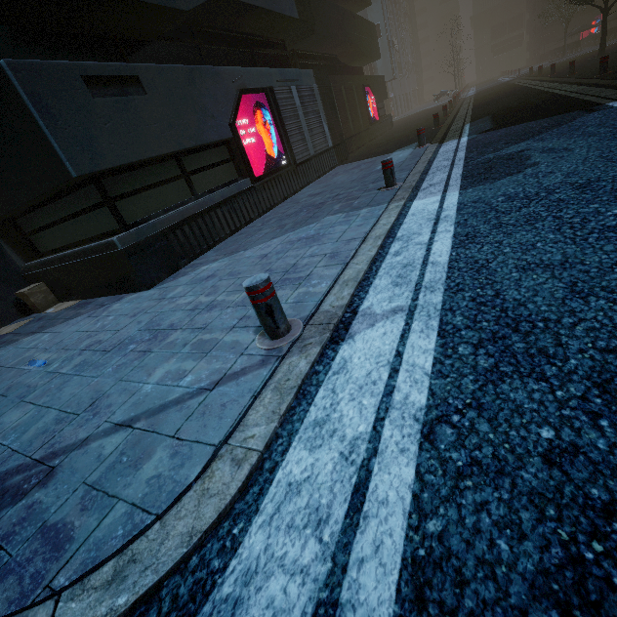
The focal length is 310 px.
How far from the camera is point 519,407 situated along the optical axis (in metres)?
1.54

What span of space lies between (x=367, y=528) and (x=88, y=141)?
20.7 ft

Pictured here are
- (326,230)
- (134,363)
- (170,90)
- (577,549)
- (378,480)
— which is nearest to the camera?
(577,549)

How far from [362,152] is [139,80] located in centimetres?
1119

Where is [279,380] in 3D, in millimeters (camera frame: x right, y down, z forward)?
(-210, 526, 2290)

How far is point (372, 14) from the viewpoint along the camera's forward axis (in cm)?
3276

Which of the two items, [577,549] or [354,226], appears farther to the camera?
[354,226]

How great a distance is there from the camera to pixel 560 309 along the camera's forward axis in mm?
2013

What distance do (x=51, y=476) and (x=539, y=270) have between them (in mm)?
3872

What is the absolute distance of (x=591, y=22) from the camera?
133ft

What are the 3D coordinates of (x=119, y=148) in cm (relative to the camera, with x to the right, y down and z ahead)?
(-324, -274, 537)

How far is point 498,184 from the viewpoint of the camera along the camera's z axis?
459cm

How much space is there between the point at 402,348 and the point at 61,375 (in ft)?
12.5

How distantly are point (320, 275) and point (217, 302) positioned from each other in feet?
4.56

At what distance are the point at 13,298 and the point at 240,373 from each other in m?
7.77

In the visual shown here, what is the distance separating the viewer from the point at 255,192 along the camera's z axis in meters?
8.40

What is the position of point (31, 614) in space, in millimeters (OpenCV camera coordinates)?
(-1258, 1392, 1425)

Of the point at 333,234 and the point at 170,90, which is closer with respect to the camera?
the point at 333,234

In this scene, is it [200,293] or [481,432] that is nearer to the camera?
[481,432]

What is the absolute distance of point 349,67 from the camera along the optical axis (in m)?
20.6

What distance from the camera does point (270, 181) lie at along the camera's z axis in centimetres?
904

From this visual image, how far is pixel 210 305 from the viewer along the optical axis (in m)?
3.99

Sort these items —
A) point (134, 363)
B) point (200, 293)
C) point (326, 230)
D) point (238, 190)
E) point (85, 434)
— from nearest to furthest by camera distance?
1. point (85, 434)
2. point (134, 363)
3. point (200, 293)
4. point (326, 230)
5. point (238, 190)
